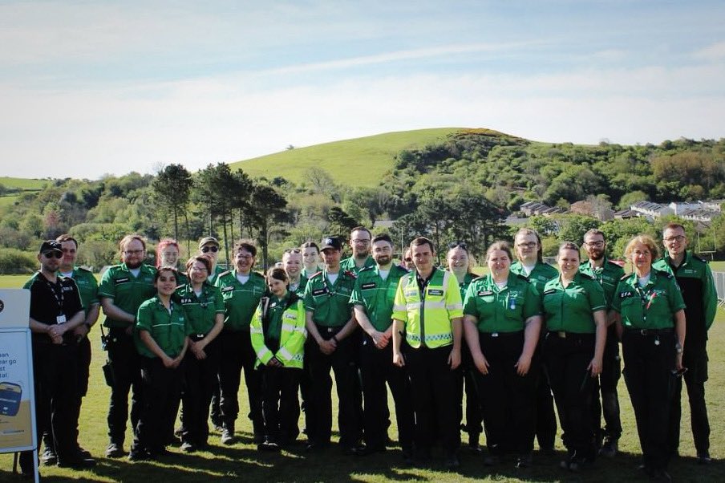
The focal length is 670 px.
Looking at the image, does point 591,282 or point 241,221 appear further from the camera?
point 241,221

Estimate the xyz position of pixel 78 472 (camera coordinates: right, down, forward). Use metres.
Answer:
(-2.66, 2.16, 6.24)

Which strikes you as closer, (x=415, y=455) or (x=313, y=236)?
(x=415, y=455)

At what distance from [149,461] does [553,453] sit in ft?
13.1

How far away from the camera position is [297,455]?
6.73 m

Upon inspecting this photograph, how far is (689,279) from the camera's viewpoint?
6.34 m

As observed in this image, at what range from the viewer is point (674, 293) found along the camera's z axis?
5801mm

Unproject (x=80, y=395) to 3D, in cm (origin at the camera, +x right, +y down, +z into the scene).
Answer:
(-276, 151, 652)

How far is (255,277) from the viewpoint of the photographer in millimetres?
7582

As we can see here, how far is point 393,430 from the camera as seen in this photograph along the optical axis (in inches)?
304

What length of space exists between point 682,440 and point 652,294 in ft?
6.71

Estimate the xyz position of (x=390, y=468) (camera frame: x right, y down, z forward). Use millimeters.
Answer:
(259, 2123, 6234)

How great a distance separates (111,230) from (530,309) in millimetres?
79018

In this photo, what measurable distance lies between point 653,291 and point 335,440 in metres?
3.67

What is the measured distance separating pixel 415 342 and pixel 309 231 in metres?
71.9

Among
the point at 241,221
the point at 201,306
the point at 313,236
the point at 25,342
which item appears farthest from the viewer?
the point at 313,236

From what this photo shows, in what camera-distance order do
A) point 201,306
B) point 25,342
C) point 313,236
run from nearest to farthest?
1. point 25,342
2. point 201,306
3. point 313,236

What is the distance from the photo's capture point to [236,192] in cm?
5381

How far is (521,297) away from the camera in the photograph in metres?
6.08

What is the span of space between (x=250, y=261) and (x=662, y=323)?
424 cm

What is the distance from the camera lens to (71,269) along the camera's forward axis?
711cm

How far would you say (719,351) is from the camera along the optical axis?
13062mm
